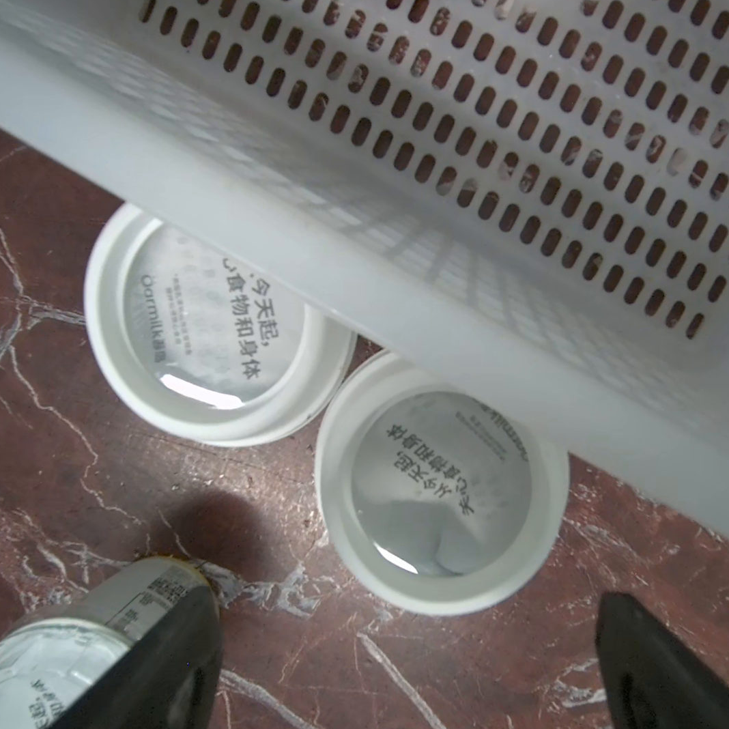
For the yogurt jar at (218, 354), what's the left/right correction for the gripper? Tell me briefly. 5.4 cm to the left, roughly.
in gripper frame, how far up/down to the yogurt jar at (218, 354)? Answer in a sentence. The gripper should go 2.9 cm up.
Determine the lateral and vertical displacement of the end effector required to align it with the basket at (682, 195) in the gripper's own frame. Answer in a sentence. Move 10.7 cm to the right and 5.9 cm up.
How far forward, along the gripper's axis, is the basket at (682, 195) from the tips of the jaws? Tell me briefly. Something like 12.6 cm.
